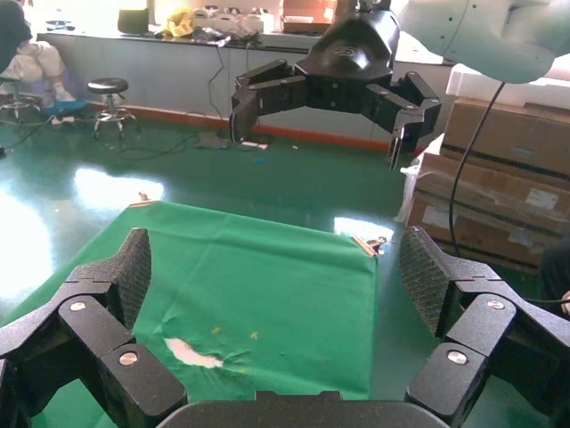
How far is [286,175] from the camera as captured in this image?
3.01m

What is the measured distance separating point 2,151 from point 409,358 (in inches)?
131.57

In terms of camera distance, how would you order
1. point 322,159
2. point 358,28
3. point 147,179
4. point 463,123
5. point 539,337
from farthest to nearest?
point 322,159, point 147,179, point 463,123, point 358,28, point 539,337

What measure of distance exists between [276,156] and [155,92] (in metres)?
1.48

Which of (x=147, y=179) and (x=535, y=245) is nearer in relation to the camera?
(x=535, y=245)

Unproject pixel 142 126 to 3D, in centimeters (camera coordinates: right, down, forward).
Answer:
(-138.6, -85.6, 367.7)

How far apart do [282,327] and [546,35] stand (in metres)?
0.55

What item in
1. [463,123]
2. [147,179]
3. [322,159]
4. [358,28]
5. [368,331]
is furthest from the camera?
[322,159]

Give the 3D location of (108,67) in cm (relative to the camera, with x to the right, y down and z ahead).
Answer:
(-176.0, -146.0, 372.0)

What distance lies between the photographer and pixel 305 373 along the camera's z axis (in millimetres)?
598

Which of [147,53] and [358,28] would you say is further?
[147,53]

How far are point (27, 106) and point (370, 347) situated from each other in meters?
4.26

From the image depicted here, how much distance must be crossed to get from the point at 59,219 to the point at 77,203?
0.20 meters

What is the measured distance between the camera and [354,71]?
31.3 centimetres

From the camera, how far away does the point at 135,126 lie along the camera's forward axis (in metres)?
3.67

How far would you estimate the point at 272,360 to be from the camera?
61.1cm

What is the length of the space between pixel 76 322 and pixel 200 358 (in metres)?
0.55

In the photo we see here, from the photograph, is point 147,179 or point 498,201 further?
point 147,179

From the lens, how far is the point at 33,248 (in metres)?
2.07

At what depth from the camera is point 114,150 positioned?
3.19 meters

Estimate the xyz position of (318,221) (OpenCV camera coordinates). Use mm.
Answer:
(207, 49, 2503)

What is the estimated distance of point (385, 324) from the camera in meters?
1.72

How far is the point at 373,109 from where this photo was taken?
0.30 metres
